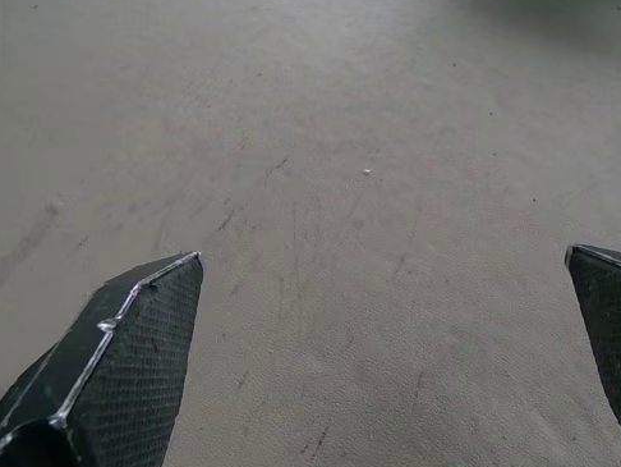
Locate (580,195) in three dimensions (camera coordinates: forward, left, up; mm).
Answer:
(135, -75, 11)

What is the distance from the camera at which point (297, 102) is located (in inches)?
6.61

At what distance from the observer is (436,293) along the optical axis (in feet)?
0.406

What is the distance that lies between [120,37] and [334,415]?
0.164 meters

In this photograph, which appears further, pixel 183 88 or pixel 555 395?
pixel 183 88

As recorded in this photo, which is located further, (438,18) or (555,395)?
(438,18)

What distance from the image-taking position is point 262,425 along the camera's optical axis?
11.0 cm

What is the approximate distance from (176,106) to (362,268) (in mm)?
88

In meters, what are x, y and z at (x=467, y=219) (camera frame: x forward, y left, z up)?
(0.135, -0.043, 0.004)

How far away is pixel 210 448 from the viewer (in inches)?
4.24

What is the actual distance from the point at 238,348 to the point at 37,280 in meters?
0.059

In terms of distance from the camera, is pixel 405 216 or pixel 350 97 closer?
pixel 405 216

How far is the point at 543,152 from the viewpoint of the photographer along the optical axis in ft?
0.476

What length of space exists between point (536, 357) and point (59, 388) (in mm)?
95

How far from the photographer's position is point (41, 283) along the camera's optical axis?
0.445 ft

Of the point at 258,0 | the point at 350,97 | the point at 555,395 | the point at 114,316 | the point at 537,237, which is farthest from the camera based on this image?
the point at 258,0

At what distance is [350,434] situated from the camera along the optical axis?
0.107 m

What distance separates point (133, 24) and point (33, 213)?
0.305ft

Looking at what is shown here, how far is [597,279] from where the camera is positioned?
3.48 inches

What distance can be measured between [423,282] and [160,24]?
5.86 inches

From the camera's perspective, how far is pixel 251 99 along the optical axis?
171 mm

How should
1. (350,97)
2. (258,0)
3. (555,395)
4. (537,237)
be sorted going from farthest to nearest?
(258,0) > (350,97) > (537,237) > (555,395)

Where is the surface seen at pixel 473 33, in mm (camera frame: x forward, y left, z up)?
(178, -60, 73)
